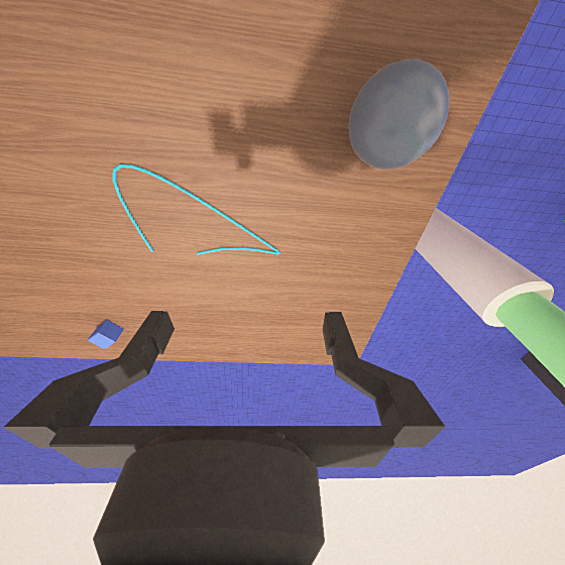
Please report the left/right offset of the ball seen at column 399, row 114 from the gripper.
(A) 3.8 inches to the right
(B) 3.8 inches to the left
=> A
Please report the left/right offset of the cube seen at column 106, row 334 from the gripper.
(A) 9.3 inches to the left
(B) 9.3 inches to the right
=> A
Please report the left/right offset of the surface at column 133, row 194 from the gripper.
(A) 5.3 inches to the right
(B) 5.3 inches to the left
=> B
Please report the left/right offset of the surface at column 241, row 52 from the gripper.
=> 0.4 inches to the left
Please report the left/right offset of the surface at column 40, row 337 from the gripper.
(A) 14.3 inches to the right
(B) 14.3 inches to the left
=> B
